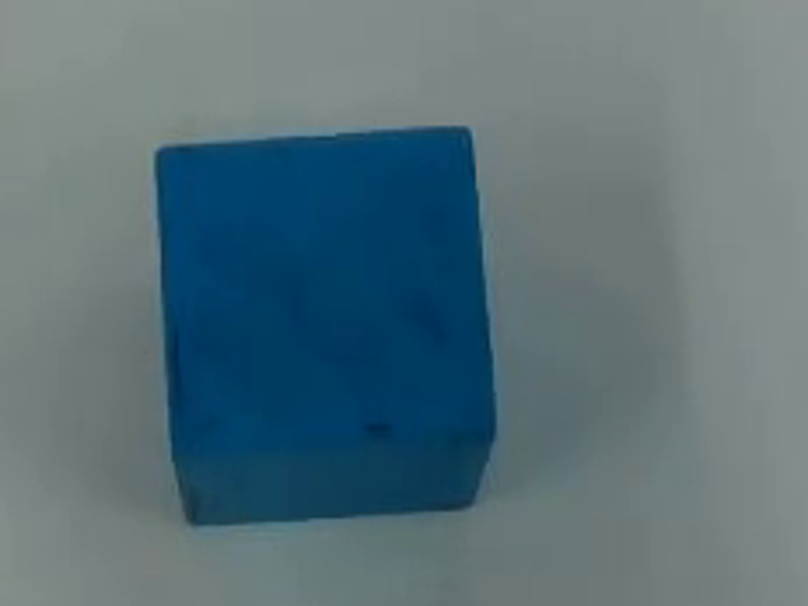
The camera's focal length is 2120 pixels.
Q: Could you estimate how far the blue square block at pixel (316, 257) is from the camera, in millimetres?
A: The camera is separated from the blue square block at pixel (316, 257) by 321 mm.
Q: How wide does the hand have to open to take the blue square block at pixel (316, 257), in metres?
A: The real-world width of the blue square block at pixel (316, 257) is close to 0.049 m.
